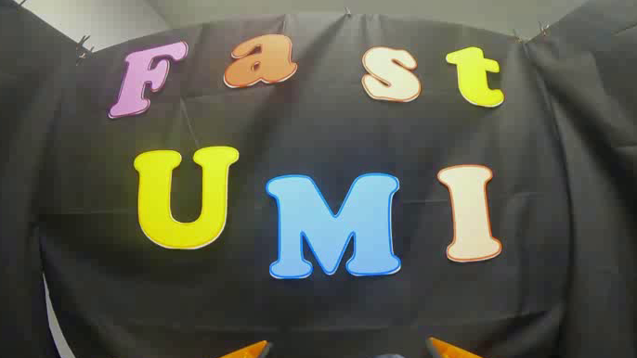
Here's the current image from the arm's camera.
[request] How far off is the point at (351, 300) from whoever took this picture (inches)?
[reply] It's 28.6 inches away.
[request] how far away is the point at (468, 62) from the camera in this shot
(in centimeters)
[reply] Approximately 88.6 centimeters.
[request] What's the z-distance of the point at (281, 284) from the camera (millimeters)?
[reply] The depth is 744 millimeters.
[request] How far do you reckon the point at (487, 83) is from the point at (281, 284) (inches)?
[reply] Around 37.8 inches, point to point.
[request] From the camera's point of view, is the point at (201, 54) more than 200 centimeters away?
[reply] No
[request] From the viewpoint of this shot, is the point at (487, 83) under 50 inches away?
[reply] Yes
